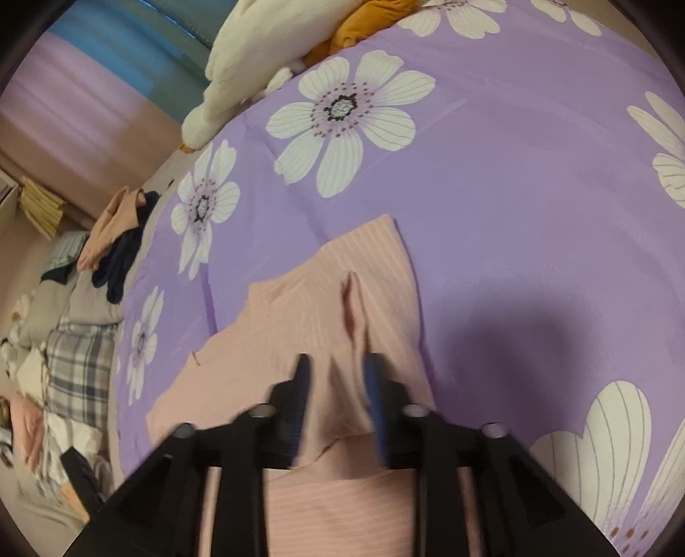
Say how far the spot at [446, 247] is from the spot at [437, 324]. I need it in inches. Roughly is fine. Say it as you would aloud. two inches
So which is further, the spot at [446, 247] or the spot at [130, 361]? the spot at [130, 361]
How far does the spot at [147, 133] sit from the spot at [543, 160] (inches)? Roughly is fine. Say it as you would aloud. fifty-eight inches
So how far away from us is the spot at [257, 79] in this picture (inches)? Roughly is fine. Say it as you would aloud. fifteen inches
Work out how far the spot at [186, 126] is from the camera's viewpoint. I need it in inches. Roughly is fine. Say it as you would aloud. twenty-three inches
Is it the spot at [147, 133] or the spot at [437, 324] that's farther from the camera? the spot at [147, 133]
Give me the depth of the spot at [543, 160]. I need it in inches. Roughly is fine. Say it as you would aloud. five inches
Say how far the spot at [257, 79] is from the spot at [130, 361]. I need it in inches. Roughly is fine. Say it as you would aloud. twenty-seven inches
